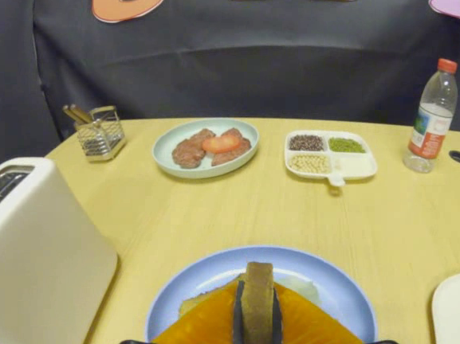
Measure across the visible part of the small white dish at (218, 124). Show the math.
Real size ~ 21.1 cm
Opposite edges: (153, 157), (258, 139)
Size in the image = sqrt((258 - 153)**2 + (157 - 139)**2) = 107 px
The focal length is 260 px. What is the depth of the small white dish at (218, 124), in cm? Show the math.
Depth = focal length * real size / size in the image = 260 * 21.1 / 107 = 51.3 cm
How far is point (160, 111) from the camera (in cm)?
73.1
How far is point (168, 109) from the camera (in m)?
0.727
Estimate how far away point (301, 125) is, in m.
0.609
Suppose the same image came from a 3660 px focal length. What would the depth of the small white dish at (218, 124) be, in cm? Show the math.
Depth = focal length * real size / size in the image = 3660 * 21.1 / 107 = 721.7 cm
